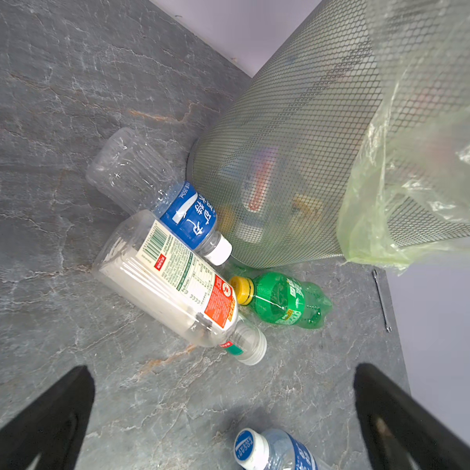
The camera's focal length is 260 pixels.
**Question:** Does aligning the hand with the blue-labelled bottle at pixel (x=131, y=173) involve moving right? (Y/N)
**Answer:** N

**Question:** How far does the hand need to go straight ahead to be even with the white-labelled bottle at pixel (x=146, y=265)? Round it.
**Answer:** The white-labelled bottle at pixel (x=146, y=265) is 11 cm ahead.

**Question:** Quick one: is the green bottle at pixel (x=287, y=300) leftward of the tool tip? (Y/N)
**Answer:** N

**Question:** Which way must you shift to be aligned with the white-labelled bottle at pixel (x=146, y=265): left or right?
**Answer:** Going by the photo, left.

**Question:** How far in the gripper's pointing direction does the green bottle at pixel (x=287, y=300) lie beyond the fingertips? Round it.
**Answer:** Something like 19 cm.

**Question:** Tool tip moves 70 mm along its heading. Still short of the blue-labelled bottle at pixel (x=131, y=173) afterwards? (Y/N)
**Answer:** Y

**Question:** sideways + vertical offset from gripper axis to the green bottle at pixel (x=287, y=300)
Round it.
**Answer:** The alignment correction needed for the green bottle at pixel (x=287, y=300) in the gripper's frame is 9 cm right and 13 cm down.

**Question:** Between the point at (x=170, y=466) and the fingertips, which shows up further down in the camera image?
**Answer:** In the camera image, the point at (x=170, y=466) appears further down.

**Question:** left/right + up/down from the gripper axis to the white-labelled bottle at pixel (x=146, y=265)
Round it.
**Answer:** To center the white-labelled bottle at pixel (x=146, y=265) on the tool axis, the gripper moves 5 cm left and 3 cm down.

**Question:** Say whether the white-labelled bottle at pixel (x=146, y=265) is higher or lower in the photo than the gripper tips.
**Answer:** The white-labelled bottle at pixel (x=146, y=265) is higher in the photo.

